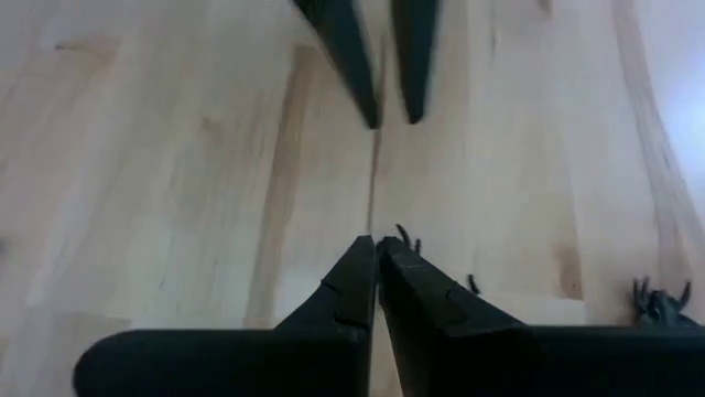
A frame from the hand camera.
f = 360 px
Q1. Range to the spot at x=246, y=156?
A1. 161 mm.

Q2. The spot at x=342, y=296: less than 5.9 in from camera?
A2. Yes.

